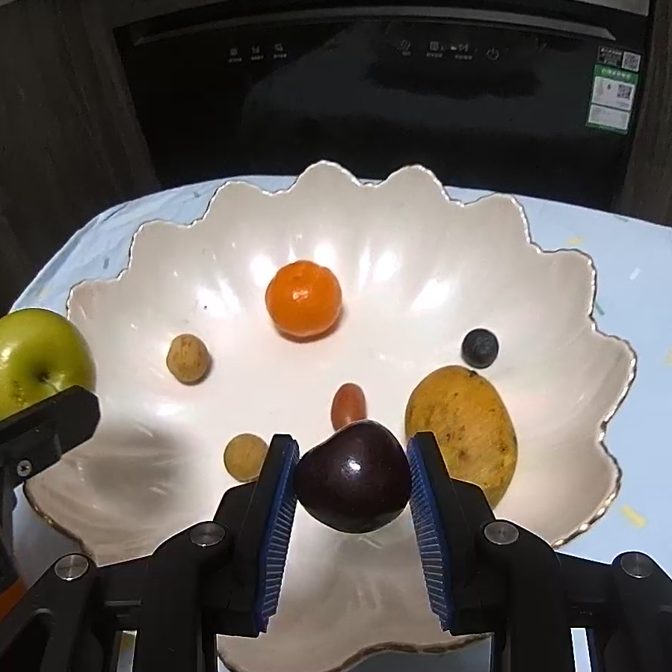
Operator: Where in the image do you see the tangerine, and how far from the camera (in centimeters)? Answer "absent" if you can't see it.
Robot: [303, 300], 25.4 cm
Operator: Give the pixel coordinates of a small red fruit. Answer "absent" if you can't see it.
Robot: [347, 401]
